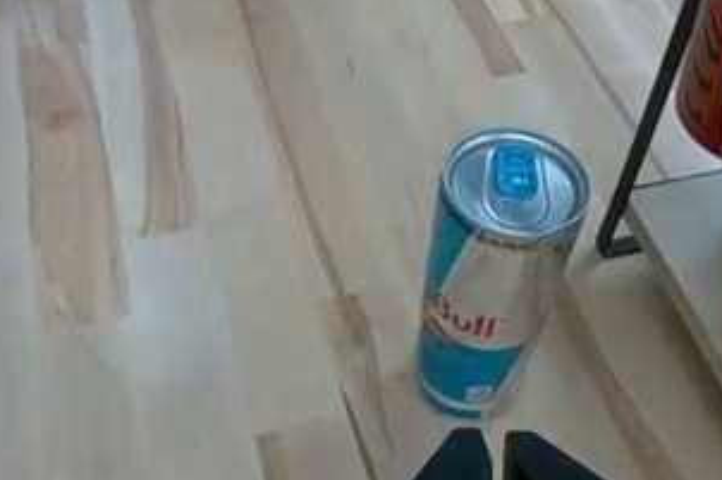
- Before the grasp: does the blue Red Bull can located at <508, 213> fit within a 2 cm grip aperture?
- Nope
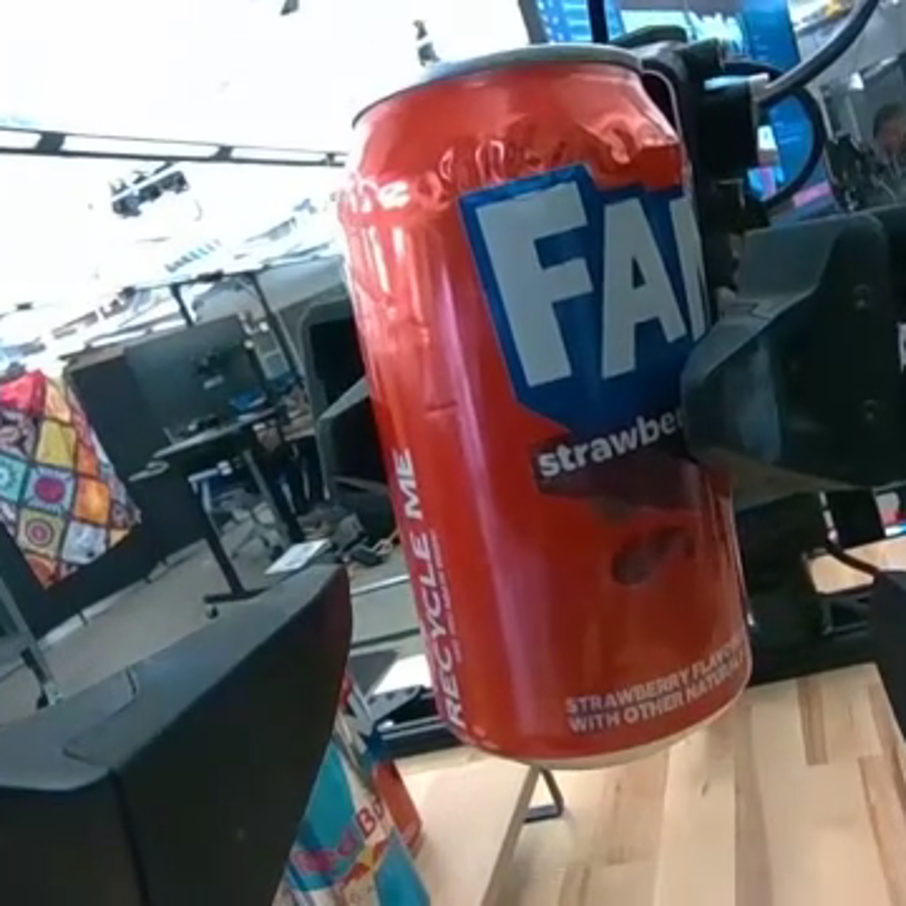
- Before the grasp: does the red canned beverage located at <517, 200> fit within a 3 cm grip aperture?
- Nope
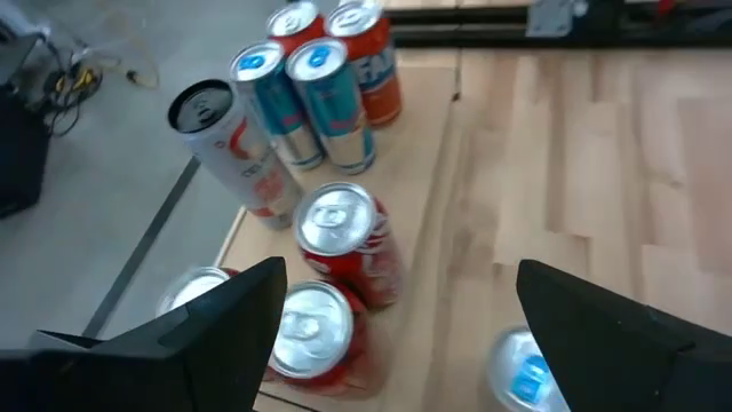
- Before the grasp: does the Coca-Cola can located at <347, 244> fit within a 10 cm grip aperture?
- Yep
